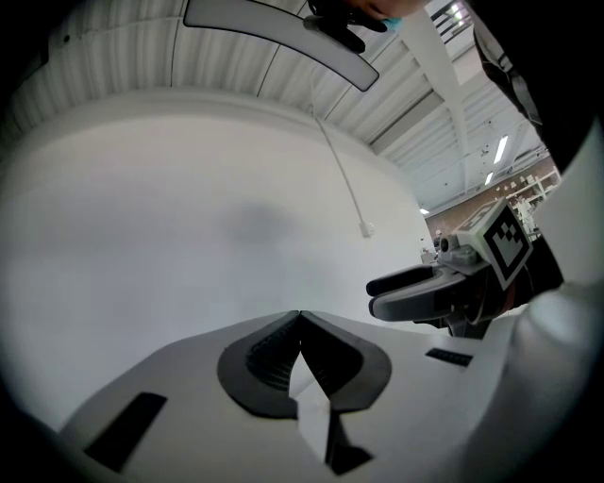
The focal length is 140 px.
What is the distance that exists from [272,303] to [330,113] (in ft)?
5.769

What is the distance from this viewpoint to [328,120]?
1.261 meters

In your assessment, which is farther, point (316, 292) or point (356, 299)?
point (356, 299)

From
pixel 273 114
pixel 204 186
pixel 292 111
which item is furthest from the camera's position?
pixel 292 111

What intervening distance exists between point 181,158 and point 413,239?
1984 mm

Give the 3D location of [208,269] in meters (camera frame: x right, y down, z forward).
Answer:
(-0.296, 0.092, 0.404)

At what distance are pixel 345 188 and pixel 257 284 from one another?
2.680ft

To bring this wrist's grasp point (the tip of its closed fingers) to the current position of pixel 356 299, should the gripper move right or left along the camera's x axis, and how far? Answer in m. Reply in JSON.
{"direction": "right", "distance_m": 0.267}

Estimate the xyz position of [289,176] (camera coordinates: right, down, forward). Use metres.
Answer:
(-0.060, -0.327, 0.693)

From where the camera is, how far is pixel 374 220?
967 millimetres

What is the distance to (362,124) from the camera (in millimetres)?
1360

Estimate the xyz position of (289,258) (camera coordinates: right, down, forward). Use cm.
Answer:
(-4.6, 7.2, 55.3)

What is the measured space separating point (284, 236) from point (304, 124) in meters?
1.032

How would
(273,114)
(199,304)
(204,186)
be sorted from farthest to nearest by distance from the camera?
(273,114) → (204,186) → (199,304)

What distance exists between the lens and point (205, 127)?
1.787 ft

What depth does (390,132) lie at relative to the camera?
1.436m

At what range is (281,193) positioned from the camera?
2.086 ft

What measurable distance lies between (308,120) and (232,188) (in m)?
1.058

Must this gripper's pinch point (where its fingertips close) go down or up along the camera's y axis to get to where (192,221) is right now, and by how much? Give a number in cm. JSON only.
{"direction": "up", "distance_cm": 12.0}

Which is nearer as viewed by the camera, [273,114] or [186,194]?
[186,194]

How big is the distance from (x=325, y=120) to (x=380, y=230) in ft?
4.185

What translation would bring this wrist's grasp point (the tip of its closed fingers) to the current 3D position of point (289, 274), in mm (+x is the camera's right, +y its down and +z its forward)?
(-52, 75, 423)

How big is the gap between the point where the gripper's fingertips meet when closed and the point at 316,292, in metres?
0.484

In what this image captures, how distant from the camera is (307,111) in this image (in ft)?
3.620

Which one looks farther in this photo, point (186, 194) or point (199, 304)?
point (186, 194)

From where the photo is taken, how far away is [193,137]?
0.501 metres

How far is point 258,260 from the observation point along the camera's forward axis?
492 millimetres
